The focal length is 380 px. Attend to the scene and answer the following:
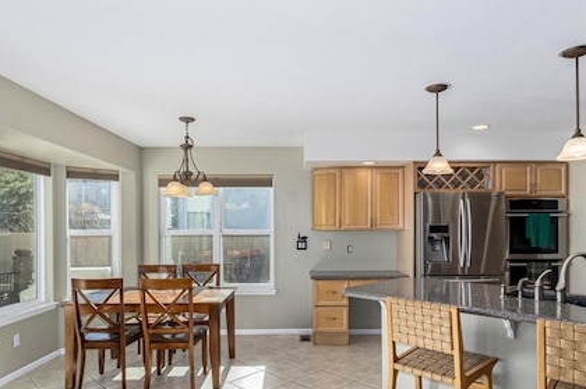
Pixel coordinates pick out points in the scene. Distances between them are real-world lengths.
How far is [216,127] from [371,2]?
250 cm

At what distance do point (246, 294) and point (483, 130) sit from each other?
3.34 m

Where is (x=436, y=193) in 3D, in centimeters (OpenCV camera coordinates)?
(156, 0, 416)

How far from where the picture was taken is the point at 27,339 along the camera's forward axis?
3609 mm

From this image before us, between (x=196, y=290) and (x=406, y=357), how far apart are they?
2247mm

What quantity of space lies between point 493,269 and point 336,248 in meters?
1.81

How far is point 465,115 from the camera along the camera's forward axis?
361 cm

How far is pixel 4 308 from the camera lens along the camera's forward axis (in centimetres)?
355

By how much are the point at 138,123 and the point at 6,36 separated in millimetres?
1705

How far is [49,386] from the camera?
10.4 feet

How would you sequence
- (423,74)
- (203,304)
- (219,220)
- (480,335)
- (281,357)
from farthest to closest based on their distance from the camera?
(219,220) → (281,357) → (203,304) → (423,74) → (480,335)

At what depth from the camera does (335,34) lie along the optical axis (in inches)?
83.1

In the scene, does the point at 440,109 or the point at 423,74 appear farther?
the point at 440,109

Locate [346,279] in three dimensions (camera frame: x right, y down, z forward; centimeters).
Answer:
(62, 98, 429)

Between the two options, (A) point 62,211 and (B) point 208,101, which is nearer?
(B) point 208,101

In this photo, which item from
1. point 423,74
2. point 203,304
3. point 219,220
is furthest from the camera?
point 219,220

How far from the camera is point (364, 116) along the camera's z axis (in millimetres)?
3633

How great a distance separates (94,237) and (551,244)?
16.8 feet

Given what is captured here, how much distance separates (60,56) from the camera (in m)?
2.42

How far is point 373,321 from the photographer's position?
185 inches

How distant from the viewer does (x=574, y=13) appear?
189cm

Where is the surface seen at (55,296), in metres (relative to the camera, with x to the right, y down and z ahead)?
(-2.54, 1.10, 4.06)

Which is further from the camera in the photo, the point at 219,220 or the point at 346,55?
the point at 219,220
